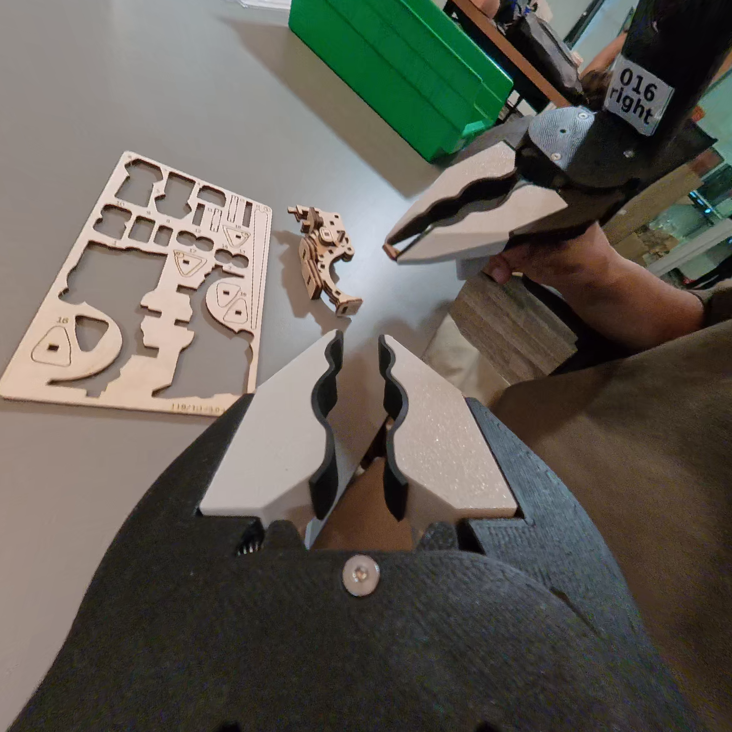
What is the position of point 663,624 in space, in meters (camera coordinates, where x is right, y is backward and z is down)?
(0.154, -0.159, 0.133)

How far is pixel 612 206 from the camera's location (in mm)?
180

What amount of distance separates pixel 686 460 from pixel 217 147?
15.70 inches

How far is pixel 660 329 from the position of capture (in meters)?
0.32

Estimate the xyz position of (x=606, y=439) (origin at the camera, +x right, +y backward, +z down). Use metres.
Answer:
(0.188, -0.240, 0.057)

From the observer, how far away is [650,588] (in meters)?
0.17

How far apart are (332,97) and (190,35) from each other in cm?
15.7

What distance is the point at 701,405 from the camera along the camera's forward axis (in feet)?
0.71

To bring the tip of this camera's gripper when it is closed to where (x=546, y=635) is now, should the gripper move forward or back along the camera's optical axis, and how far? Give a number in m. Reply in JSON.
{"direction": "back", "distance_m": 0.109}

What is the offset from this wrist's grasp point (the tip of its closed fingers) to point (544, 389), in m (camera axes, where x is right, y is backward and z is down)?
(0.182, -0.160, 0.038)

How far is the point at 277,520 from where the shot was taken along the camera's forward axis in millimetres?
60

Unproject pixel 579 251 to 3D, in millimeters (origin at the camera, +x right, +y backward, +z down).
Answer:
(165, -237, -88)

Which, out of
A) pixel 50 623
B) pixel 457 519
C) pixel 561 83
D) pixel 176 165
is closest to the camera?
pixel 457 519

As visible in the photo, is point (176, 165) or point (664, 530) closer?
point (664, 530)

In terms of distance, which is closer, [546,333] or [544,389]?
[544,389]

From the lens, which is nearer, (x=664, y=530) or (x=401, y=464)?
(x=401, y=464)

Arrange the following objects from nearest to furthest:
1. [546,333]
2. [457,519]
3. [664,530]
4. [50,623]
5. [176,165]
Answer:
[457,519] → [50,623] → [664,530] → [176,165] → [546,333]

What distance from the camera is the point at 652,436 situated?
0.22 m

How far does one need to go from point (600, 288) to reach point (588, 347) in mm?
128

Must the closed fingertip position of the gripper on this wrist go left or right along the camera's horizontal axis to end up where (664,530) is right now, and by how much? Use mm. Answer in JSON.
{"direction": "right", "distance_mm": 176}

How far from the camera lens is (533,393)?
12.40 inches

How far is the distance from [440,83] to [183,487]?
49.5cm

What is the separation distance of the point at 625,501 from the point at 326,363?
0.23 metres

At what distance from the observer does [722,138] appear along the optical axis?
13.002ft

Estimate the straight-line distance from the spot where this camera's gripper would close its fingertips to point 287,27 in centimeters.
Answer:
53.3

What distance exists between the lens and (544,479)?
7.0 cm

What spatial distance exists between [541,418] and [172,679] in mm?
304
